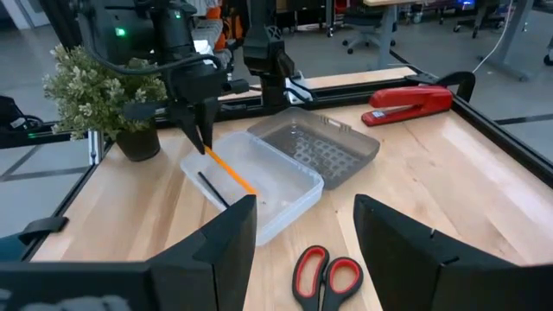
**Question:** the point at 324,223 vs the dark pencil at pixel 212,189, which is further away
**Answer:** dark pencil at pixel 212,189

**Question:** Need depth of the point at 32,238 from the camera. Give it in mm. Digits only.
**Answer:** 403

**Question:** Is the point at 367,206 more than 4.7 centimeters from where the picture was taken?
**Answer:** yes

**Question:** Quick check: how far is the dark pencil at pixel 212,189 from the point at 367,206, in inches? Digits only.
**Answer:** 14.8

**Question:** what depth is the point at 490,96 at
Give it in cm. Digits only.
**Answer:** 227.2

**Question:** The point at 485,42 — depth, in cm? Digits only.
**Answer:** 324.8

